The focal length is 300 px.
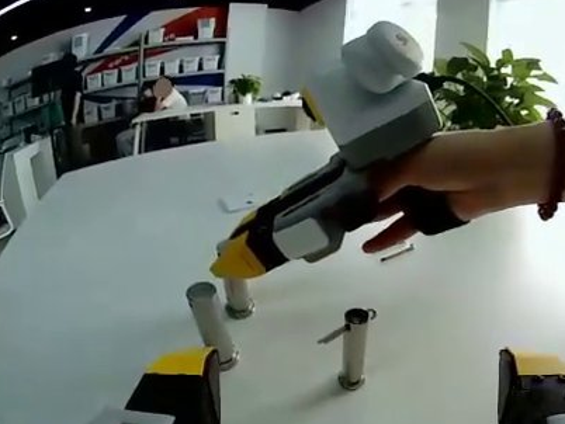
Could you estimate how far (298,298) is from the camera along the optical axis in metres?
0.261

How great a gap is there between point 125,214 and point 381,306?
1.385 feet

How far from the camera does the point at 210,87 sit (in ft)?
16.333

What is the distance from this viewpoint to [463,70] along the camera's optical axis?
0.652 metres

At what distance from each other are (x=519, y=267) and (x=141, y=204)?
0.586 m

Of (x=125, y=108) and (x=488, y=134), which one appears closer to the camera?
(x=488, y=134)

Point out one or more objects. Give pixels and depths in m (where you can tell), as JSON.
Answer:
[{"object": "cotter pin", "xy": [333, 333]}, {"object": "desk", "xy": [446, 303], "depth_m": 0.233}]

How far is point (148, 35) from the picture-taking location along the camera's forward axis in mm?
4216

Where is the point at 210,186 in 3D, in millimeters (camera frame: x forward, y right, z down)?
(557, -139, -49)

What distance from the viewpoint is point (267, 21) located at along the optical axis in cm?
496.2

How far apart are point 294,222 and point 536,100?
0.770 m

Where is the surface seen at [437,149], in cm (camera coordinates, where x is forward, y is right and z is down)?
(15.2, 8.8, -3.7)

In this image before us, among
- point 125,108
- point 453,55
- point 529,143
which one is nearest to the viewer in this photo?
point 529,143

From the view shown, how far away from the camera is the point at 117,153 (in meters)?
4.175

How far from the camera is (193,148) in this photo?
2.999 ft

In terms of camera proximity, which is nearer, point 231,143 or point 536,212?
point 536,212

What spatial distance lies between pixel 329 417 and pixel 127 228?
38.1 cm

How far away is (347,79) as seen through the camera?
0.152 metres
